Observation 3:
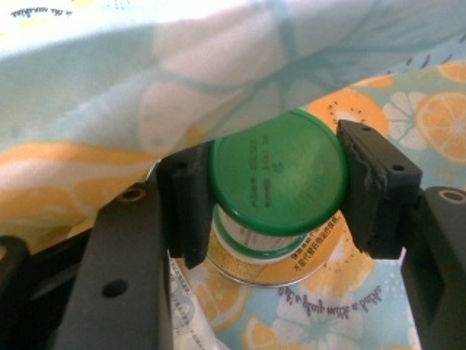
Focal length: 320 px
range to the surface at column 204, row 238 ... 8.7 centimetres
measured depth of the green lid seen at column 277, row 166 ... 8.0 centimetres
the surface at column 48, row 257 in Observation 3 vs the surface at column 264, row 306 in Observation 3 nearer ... the surface at column 48, row 257 in Observation 3
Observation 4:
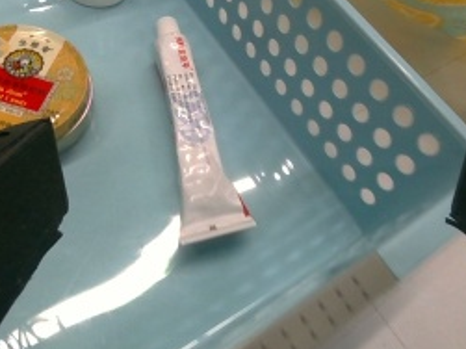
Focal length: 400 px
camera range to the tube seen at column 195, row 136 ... 19.9 centimetres
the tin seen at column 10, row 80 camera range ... 18.9 centimetres
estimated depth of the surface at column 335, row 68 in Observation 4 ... 18.2 centimetres
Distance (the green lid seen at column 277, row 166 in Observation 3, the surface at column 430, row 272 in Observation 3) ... 4.2 centimetres
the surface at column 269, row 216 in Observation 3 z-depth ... 7.6 centimetres
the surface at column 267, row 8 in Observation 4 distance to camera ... 20.3 centimetres
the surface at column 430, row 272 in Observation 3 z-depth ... 6.7 centimetres
